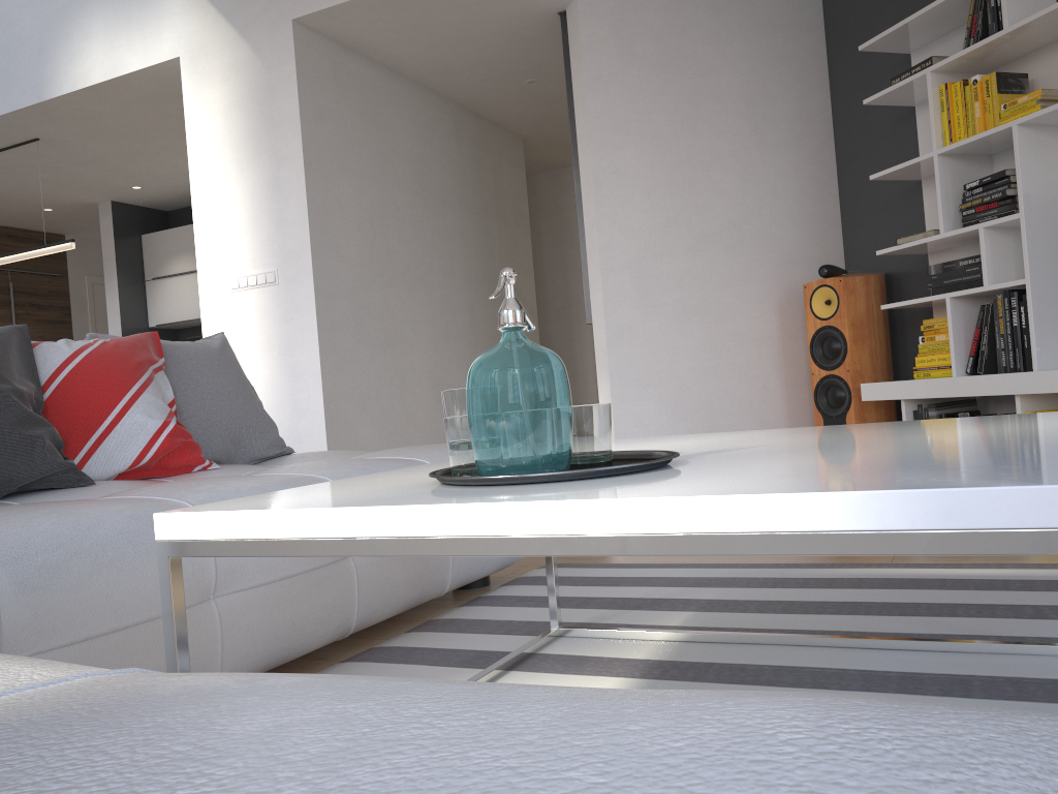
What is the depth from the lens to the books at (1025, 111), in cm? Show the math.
Edge pixels: (999, 122), (1054, 100)
Actual size across the line of sight: about 23.1 cm
Size in the image = sqrt((1054 - 999)^2 + (122 - 100)^2) = 59 px
Focal length: about 920 px
Depth = focal length * actual size / size in the image = 920 * 23.1 / 59 = 360.2 cm
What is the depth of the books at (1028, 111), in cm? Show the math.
Edge pixels: (1000, 120), (1057, 101)
Actual size across the line of sight: about 23.7 cm
Size in the image = sqrt((1057 - 1000)^2 + (120 - 101)^2) = 60 px
Depth = focal length * actual size / size in the image = 920 * 23.7 / 60 = 363.4 cm
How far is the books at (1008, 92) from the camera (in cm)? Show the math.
Edge pixels: (996, 72), (996, 125)
Actual size across the line of sight: about 21.3 cm
Size in the image = 125 - 72 = 53 px
Depth = focal length * actual size / size in the image = 920 * 21.3 / 53 = 369.7 cm
